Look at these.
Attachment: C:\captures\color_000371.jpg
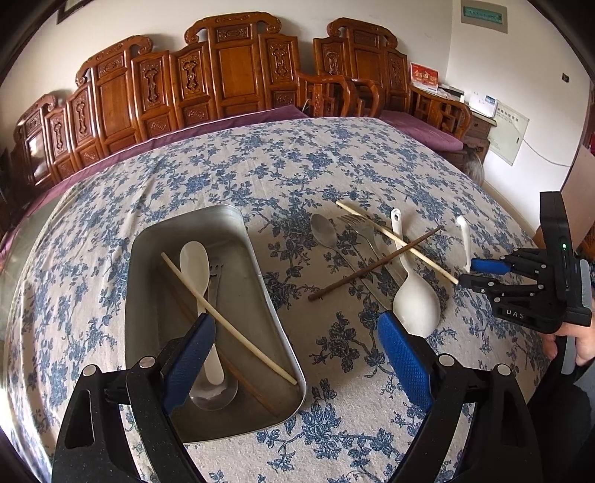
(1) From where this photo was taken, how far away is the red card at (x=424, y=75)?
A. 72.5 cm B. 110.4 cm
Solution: B.
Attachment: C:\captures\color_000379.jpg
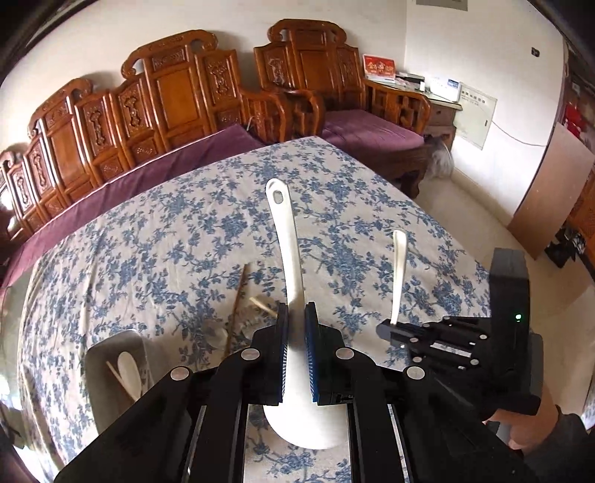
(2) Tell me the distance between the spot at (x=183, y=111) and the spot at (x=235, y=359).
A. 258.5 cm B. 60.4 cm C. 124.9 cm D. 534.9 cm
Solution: C.
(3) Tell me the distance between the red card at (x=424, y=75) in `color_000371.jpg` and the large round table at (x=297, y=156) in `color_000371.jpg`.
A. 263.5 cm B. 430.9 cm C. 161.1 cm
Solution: C.
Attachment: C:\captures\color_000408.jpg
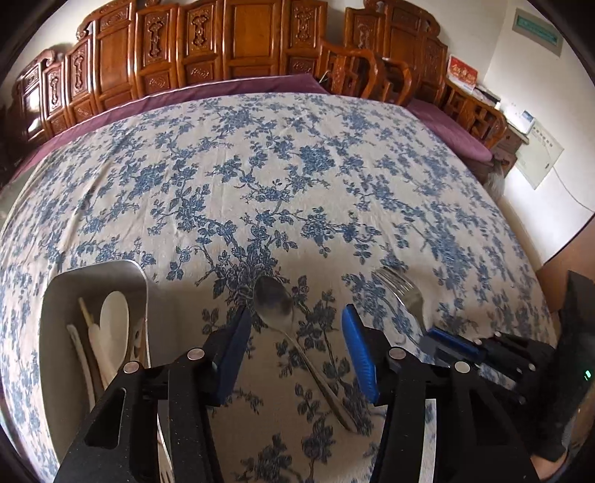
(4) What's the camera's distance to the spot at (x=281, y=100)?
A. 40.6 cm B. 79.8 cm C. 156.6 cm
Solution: A.
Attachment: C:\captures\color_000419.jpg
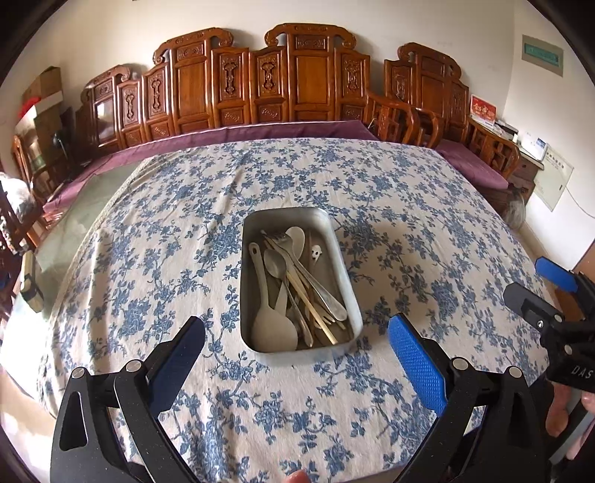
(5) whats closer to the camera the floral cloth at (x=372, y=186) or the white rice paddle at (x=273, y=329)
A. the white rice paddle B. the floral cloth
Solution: A.
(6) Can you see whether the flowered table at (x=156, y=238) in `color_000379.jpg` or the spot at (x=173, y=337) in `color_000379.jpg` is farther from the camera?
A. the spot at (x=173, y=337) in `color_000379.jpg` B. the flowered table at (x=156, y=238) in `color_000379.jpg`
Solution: B.
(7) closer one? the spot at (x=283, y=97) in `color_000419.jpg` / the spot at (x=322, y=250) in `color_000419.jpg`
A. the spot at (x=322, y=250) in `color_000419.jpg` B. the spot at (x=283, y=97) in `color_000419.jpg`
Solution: A.
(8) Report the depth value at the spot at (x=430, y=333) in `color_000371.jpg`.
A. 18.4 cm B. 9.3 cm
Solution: A.
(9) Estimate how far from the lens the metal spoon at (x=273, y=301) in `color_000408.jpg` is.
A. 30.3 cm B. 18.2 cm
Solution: B.
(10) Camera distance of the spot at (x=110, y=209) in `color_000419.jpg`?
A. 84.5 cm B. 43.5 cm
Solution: B.
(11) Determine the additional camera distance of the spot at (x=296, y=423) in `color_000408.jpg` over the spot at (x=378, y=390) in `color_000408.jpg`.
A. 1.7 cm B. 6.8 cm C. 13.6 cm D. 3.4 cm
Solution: B.
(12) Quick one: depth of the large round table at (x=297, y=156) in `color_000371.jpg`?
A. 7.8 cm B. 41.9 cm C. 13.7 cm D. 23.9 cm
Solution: B.
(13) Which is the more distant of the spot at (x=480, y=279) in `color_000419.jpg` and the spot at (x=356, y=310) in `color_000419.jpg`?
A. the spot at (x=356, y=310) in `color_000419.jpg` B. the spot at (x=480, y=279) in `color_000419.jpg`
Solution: B.
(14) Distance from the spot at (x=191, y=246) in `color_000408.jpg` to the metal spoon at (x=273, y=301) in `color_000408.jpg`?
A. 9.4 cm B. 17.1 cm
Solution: A.
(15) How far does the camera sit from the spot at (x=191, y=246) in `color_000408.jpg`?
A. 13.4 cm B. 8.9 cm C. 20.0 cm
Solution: C.
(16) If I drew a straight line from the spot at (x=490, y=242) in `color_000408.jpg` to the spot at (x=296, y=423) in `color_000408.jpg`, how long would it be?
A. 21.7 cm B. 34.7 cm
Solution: B.
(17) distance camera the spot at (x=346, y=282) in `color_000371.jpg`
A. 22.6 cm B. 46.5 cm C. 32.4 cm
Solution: A.
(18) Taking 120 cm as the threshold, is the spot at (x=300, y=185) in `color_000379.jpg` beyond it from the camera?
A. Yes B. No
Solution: B.
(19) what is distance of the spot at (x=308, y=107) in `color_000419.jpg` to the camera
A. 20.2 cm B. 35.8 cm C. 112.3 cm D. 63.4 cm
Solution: C.
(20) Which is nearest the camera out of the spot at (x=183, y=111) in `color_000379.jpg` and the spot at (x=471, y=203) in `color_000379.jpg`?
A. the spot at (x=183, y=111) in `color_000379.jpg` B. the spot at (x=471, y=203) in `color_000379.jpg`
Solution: A.
